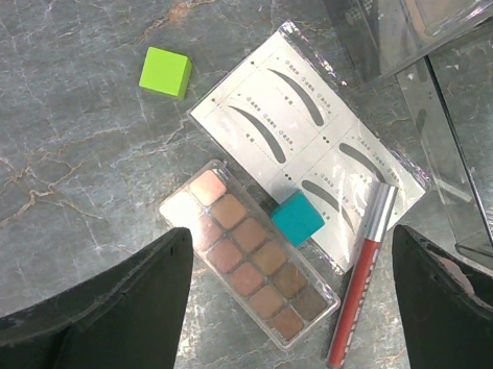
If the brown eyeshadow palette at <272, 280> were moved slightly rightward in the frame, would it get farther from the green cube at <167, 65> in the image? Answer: Yes
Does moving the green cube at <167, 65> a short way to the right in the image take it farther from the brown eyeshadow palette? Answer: No
